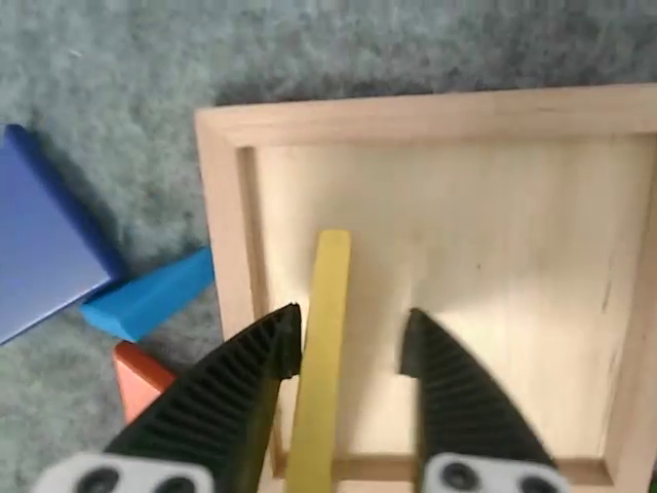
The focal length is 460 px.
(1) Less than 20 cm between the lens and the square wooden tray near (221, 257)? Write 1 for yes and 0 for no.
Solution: 1
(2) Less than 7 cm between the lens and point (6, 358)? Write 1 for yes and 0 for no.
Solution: 0
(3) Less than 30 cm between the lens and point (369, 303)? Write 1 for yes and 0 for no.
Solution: 1
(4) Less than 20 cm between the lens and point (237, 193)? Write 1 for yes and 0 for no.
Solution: 1
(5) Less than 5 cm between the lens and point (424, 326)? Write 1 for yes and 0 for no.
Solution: 0
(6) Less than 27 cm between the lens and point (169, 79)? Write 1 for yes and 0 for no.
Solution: 1
